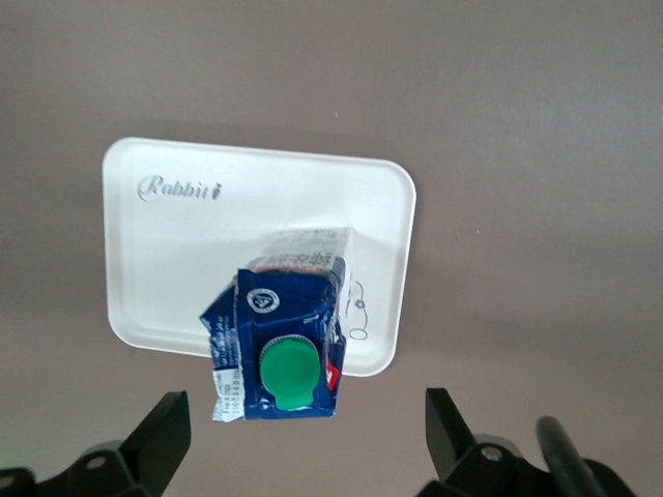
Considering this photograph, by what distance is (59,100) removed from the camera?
392mm

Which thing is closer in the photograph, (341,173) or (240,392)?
(240,392)

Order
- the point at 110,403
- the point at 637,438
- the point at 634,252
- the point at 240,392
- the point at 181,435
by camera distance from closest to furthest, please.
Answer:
1. the point at 181,435
2. the point at 240,392
3. the point at 634,252
4. the point at 637,438
5. the point at 110,403

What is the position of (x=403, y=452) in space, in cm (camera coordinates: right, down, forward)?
(7.7, 22.5, 44.2)

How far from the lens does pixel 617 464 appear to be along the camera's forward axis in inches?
16.60

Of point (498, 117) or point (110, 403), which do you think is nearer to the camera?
point (498, 117)

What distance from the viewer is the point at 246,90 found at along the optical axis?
374 mm

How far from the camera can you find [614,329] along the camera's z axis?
39.1cm

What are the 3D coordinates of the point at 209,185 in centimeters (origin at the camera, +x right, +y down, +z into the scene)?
(-12.2, -6.3, 39.3)

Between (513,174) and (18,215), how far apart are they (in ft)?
1.656

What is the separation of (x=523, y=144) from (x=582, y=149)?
5.2cm

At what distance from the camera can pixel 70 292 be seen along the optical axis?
1.426 feet

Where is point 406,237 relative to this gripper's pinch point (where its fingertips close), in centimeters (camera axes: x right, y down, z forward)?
(8.1, -7.2, 22.2)

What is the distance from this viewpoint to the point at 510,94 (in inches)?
13.96

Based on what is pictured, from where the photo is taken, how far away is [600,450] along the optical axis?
42.0cm

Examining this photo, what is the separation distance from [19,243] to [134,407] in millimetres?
220

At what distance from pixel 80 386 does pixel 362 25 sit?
0.491 meters

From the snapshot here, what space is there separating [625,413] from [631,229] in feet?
0.634

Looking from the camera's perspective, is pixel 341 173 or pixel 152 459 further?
pixel 341 173

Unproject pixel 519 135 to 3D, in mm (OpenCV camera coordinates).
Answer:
(168, -104, 361)

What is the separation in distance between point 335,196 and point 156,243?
19.0 centimetres

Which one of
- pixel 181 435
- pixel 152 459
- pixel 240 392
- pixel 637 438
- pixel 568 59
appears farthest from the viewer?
pixel 637 438

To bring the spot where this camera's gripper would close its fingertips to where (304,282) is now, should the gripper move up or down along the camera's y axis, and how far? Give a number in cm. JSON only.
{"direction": "up", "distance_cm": 4.2}

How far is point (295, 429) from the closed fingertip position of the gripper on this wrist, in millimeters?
319

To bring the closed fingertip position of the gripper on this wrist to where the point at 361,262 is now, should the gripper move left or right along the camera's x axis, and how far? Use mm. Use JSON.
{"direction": "right", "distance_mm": 37}

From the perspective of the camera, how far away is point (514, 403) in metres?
0.417

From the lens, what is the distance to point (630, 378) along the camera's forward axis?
400mm
